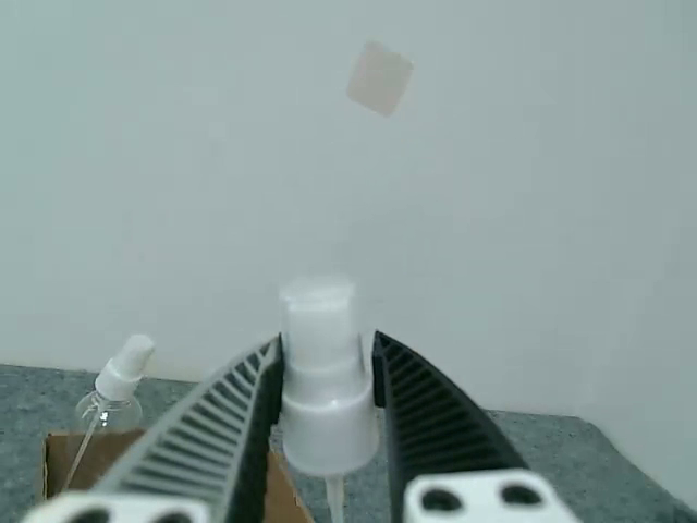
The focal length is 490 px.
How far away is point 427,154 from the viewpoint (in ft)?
1.811

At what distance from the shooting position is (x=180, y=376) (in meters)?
0.537

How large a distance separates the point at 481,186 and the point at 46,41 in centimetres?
45.9

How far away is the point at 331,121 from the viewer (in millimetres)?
500

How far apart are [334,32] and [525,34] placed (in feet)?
0.718

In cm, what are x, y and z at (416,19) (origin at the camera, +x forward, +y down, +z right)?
(49.3, -24.5, 6.9)

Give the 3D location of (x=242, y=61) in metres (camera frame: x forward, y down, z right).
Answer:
(0.451, -0.186, -0.096)

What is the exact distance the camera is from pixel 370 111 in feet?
1.676

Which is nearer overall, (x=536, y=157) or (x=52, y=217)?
(x=52, y=217)

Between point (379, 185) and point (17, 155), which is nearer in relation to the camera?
point (17, 155)

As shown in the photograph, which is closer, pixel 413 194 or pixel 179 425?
pixel 179 425

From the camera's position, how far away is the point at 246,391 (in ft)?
0.338

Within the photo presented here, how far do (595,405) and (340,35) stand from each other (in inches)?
27.49

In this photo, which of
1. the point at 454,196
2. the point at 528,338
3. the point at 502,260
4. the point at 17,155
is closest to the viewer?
the point at 17,155

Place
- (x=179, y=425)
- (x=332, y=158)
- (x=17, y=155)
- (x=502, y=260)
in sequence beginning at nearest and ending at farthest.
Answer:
(x=179, y=425)
(x=17, y=155)
(x=332, y=158)
(x=502, y=260)

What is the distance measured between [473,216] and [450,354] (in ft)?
0.640

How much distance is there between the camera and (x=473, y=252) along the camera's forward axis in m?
0.626

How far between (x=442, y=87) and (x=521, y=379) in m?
0.452

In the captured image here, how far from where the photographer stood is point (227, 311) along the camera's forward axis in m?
0.530

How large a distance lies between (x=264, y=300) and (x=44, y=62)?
292 mm

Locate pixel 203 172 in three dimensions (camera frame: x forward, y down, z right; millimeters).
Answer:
(473, -88, -139)

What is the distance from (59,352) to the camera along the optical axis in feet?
1.580

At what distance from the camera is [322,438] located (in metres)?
0.122
